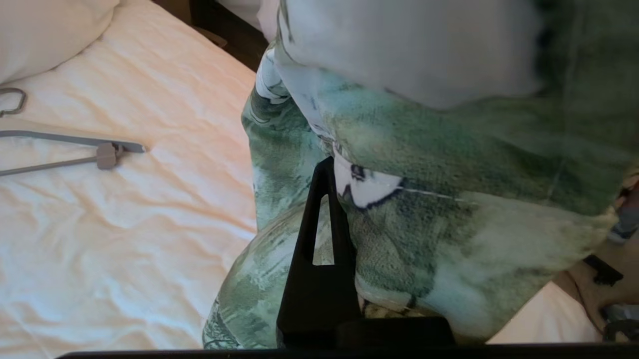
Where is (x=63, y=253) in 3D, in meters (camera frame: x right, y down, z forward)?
(-0.354, 0.097, 0.444)

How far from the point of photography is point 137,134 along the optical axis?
591 mm

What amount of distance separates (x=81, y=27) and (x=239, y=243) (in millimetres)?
614

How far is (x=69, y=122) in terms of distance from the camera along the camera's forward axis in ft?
1.918

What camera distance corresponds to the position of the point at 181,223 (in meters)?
0.498

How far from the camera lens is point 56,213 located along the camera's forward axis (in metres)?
0.477

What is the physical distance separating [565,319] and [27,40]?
105.7 centimetres

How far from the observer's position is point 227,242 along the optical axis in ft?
1.609

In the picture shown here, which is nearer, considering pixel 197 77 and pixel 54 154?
pixel 54 154

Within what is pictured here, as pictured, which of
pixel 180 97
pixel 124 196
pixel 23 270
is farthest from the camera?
pixel 180 97

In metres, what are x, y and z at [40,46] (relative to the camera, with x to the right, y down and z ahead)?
(-0.546, -0.269, 0.627)

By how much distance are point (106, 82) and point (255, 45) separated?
83.1 cm

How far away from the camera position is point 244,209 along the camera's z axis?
528 mm

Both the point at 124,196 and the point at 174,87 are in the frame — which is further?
the point at 174,87

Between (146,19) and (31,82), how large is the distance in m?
0.302

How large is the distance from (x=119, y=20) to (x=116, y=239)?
0.605m

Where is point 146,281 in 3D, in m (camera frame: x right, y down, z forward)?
(-0.237, 0.134, 0.438)

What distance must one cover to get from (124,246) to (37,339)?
0.136 metres

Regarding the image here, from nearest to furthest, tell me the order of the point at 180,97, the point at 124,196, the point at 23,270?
the point at 23,270, the point at 124,196, the point at 180,97

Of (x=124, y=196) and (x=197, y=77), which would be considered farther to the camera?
(x=197, y=77)

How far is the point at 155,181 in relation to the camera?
1.761 ft

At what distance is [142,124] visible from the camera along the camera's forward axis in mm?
607

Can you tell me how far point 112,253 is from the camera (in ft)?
1.490
